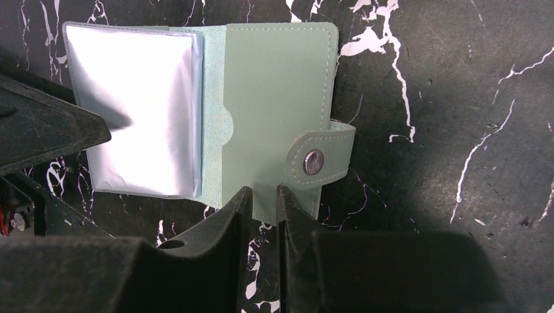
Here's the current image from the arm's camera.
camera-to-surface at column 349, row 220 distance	142 millimetres
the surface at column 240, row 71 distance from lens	147 millimetres
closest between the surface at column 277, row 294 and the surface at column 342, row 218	The surface at column 342, row 218
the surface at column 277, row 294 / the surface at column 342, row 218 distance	68 millimetres
